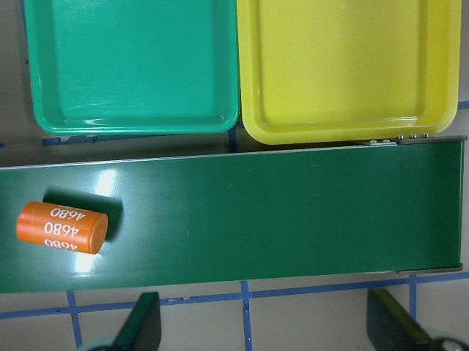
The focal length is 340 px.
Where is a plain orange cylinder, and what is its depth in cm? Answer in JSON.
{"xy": [47, 224], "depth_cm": 37.1}
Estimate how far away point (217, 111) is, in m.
0.439
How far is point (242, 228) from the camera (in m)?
0.395
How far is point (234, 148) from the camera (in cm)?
45.0
